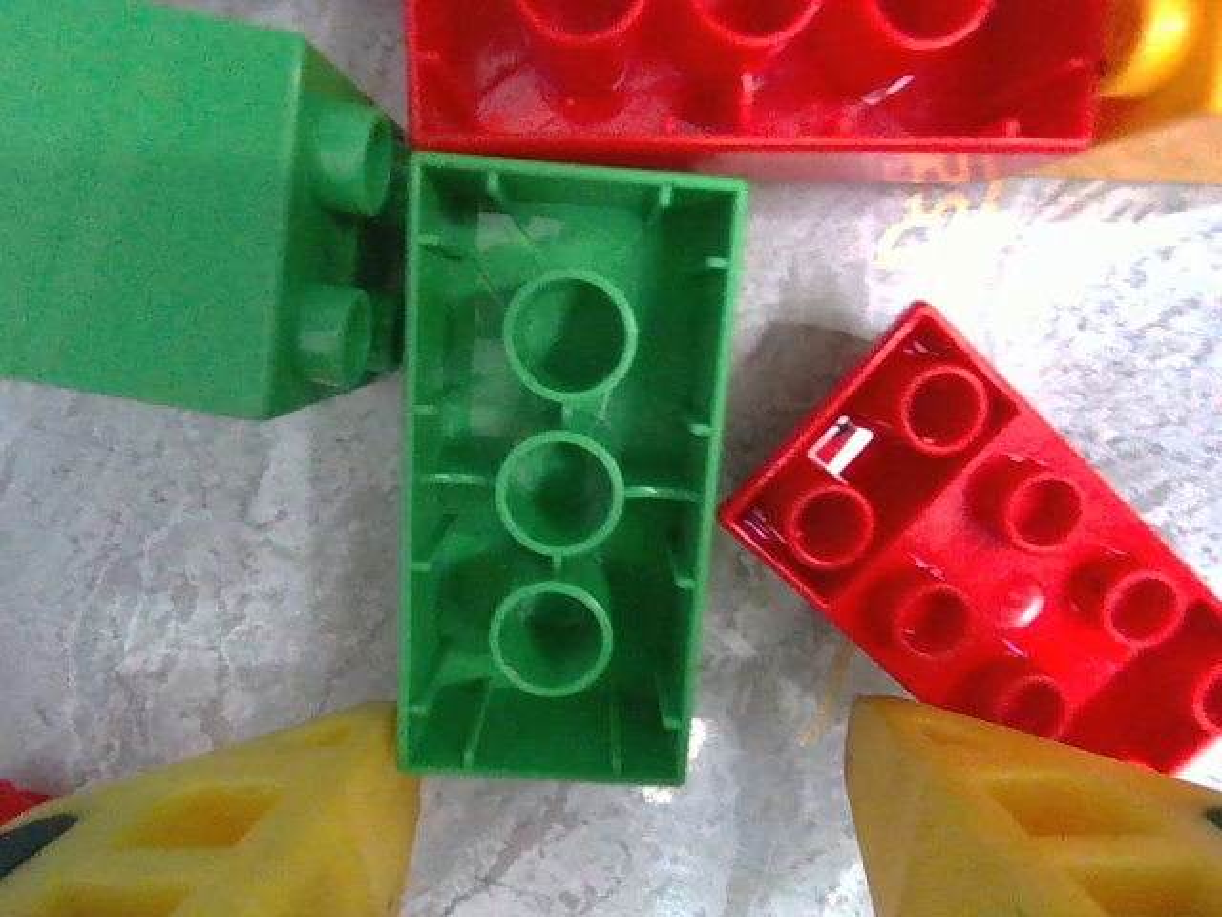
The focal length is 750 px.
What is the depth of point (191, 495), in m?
0.10
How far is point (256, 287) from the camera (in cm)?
6.2
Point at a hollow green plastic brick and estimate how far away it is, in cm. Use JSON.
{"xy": [554, 516], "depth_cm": 9.1}
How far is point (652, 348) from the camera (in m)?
0.09
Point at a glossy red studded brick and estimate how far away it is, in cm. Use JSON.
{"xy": [993, 574], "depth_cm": 8.3}
